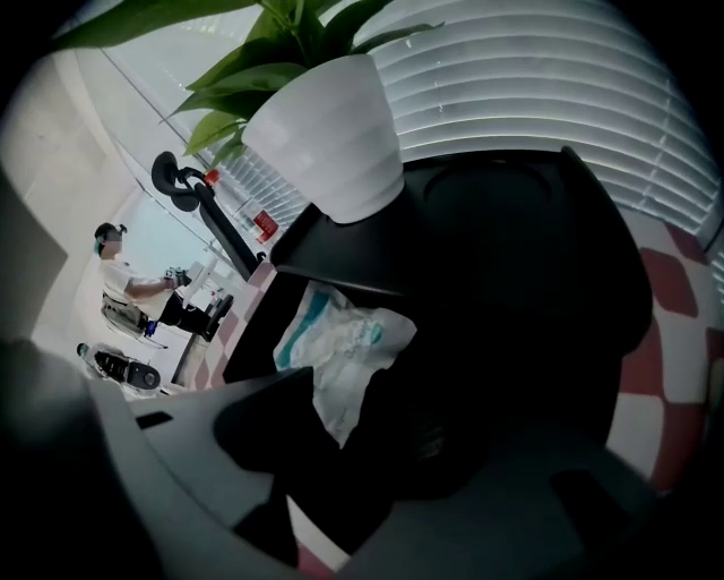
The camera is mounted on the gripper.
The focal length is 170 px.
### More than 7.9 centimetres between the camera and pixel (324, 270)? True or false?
True

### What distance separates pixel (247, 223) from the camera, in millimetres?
330

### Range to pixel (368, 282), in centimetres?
9.7

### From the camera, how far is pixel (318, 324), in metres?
0.141

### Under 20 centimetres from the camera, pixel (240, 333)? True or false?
False

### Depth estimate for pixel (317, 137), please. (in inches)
2.9

